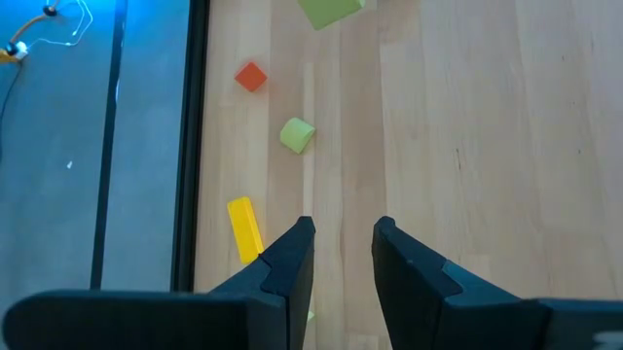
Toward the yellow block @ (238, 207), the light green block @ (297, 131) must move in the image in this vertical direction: down.
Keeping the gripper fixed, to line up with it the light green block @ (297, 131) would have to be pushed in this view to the right.
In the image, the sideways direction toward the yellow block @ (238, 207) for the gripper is left.
